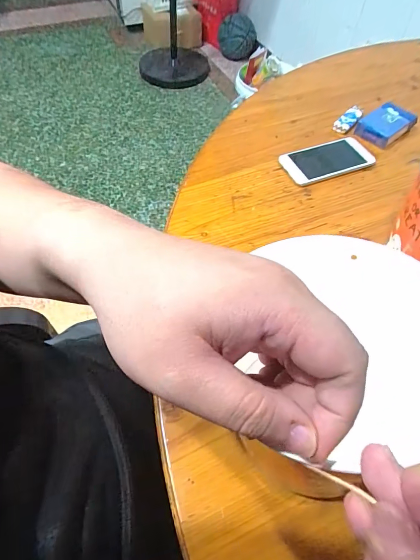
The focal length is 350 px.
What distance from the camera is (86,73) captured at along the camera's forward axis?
2.064 meters

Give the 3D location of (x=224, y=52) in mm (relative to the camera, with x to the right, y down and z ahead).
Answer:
(87, -1376, 2099)

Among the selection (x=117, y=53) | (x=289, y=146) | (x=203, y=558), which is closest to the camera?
(x=203, y=558)

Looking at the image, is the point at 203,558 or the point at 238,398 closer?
the point at 238,398

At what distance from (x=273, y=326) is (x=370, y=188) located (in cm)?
43.1

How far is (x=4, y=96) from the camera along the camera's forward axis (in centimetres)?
195.1

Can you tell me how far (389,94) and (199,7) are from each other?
1.952 metres

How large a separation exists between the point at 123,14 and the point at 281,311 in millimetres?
2911

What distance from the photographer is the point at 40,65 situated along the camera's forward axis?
2.138 m

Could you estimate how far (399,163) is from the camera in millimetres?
509

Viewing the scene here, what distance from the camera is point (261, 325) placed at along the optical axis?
0.133 metres

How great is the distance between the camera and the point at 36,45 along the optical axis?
2.259 meters

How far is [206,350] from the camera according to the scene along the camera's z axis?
13.8cm

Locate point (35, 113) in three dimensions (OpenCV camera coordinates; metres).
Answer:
(-0.925, -0.883, 1.840)

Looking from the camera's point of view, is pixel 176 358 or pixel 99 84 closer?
pixel 176 358

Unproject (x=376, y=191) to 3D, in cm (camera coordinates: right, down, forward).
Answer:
(23.2, -12.4, 48.3)

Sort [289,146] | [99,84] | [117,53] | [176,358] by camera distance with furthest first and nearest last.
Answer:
[117,53] → [99,84] → [289,146] → [176,358]

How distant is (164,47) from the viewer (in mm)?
2002

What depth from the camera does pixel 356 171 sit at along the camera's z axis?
1.630 feet

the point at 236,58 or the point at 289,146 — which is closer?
the point at 289,146

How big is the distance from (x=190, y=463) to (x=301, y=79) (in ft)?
2.119

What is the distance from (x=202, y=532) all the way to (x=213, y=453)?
2.21 inches

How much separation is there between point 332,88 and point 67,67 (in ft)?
6.753
